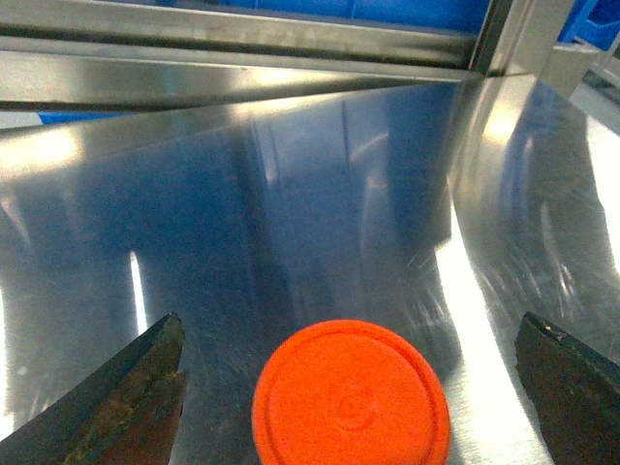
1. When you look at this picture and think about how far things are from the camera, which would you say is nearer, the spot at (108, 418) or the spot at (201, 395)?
It's the spot at (108, 418).
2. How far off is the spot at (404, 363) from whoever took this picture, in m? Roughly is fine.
0.09 m from the camera.
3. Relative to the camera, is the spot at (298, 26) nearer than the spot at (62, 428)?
No.
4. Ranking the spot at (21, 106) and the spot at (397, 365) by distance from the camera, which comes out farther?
The spot at (21, 106) is further.
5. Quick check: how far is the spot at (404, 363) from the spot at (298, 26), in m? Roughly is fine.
The distance is about 0.37 m.
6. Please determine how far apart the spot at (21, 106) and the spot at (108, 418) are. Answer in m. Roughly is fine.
0.37 m or so.
